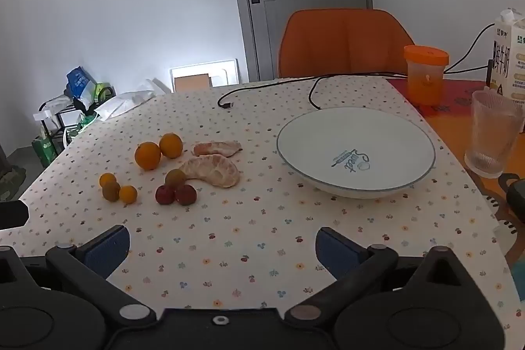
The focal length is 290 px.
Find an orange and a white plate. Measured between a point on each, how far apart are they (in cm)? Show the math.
Orange: at (148, 153), depth ≈ 41.5 cm
White plate: at (352, 151), depth ≈ 37.1 cm
Gap across the image ≈ 28.5 cm
Depth gap = 41.5 − 37.1 = 4.4 cm
Straight-line distance = √(gap across the image² + depth gap²) = √(28.5² + 4.4²) = 28.8 cm
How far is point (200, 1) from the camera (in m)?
1.668
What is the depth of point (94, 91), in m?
1.928
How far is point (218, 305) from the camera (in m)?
0.225
